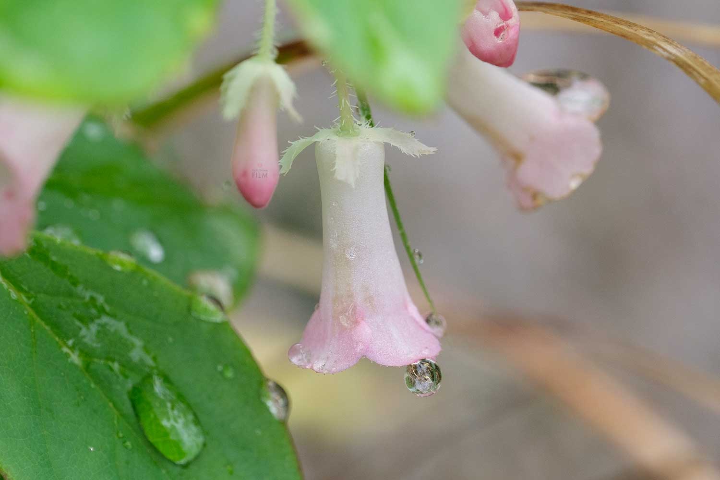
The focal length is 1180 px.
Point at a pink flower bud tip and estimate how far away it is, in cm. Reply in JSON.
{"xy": [257, 147], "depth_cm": 7.6}
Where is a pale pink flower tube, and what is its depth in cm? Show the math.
Location: (359, 272)
Edges: (348, 141), (370, 359)
Span in pixels = sqrt((370 - 348)**2 + (359 - 141)**2) = 219 px
Physical span ~ 1.6 cm
Distance = focal length * physical span / span in pixels = 1180 * 1.6 / 219 = 8.6 cm
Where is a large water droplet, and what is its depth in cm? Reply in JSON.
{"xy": [167, 419], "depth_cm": 9.3}
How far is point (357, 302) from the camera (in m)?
0.09
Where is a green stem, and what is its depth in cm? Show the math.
Location: (394, 204)
Edges: (357, 90), (433, 310)
Span in pixels = sqrt((433 - 357)**2 + (310 - 90)**2) = 233 px
Physical span ~ 1.7 cm
Distance = focal length * physical span / span in pixels = 1180 * 1.7 / 233 = 8.6 cm
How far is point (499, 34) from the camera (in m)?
0.08
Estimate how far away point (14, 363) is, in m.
0.09
